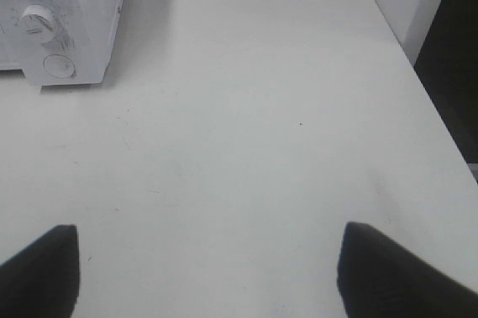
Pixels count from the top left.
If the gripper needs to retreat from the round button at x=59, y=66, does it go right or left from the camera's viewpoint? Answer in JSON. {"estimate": "right"}
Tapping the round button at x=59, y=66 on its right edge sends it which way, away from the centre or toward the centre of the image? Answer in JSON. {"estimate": "away from the centre"}
